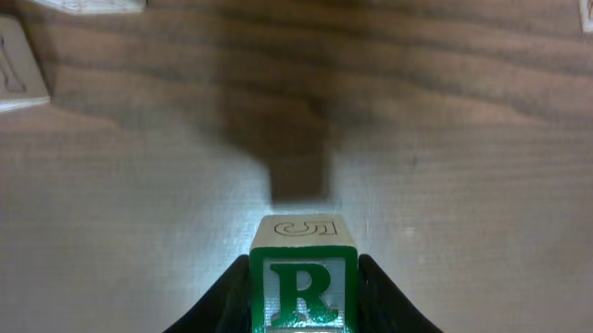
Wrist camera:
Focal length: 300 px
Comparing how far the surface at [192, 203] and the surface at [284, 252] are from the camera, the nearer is the surface at [284, 252].
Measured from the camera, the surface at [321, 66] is 4.8 inches away.
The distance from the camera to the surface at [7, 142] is 4.8 inches.
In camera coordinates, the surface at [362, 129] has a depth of 5.2 inches.
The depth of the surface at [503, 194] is 5.7 inches.
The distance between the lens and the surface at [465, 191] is 5.6 inches.
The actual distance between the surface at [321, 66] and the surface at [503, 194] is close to 4.2 inches.
